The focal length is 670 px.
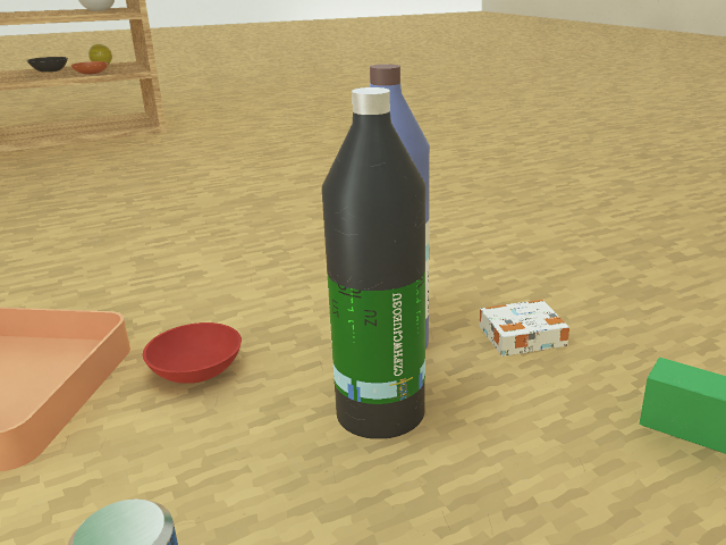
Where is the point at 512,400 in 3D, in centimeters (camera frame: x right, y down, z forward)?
(15.1, 12.9, 67.0)

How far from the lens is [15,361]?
0.77 metres

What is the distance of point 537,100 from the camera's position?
80.66 inches

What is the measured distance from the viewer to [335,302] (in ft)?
1.93

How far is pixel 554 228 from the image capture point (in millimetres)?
1084

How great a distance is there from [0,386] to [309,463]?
0.36 metres

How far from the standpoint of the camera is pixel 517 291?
0.89 meters

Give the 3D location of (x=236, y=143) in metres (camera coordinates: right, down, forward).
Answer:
(-0.305, -0.312, 1.649)

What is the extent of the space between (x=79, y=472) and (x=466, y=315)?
0.46 m

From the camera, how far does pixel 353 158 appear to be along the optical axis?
533 millimetres

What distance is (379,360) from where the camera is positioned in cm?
58.9

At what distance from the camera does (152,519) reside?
0.37 meters

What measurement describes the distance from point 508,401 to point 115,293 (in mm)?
555

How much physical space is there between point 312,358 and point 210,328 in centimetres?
12.2

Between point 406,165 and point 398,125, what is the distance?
120 millimetres

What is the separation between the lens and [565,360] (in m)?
0.73

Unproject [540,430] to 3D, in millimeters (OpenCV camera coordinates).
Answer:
(168, 150, 624)

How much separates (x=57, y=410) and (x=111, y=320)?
0.16m
